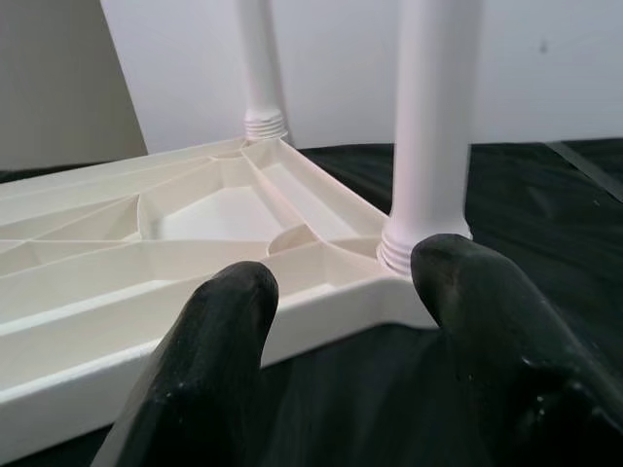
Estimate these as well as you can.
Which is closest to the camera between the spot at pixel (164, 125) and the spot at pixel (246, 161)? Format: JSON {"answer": "spot at pixel (246, 161)"}
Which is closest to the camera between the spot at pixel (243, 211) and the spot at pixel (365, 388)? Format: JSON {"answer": "spot at pixel (365, 388)"}
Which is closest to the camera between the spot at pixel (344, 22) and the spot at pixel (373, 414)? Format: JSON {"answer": "spot at pixel (373, 414)"}
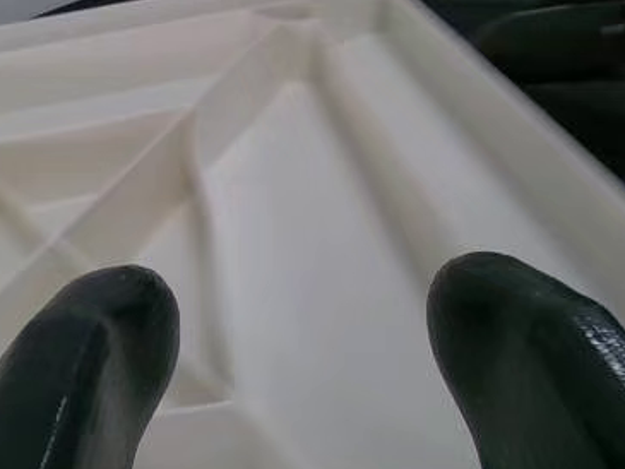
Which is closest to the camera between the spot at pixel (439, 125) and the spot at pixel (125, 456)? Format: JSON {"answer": "spot at pixel (125, 456)"}
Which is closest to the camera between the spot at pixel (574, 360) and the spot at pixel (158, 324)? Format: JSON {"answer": "spot at pixel (574, 360)"}
